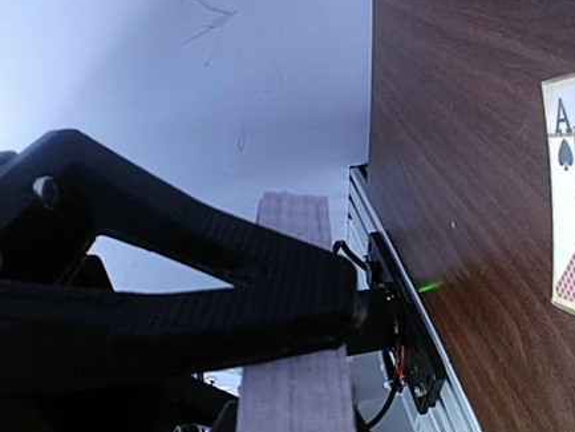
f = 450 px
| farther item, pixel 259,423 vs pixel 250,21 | Pixel 250,21. |
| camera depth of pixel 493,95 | 8.9 inches. |
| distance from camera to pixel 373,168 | 19.2 inches. |
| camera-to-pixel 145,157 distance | 21.5 inches. |
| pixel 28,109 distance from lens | 19.1 inches. |
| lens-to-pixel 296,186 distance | 23.4 inches. |
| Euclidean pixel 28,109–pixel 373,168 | 16.7 inches. |
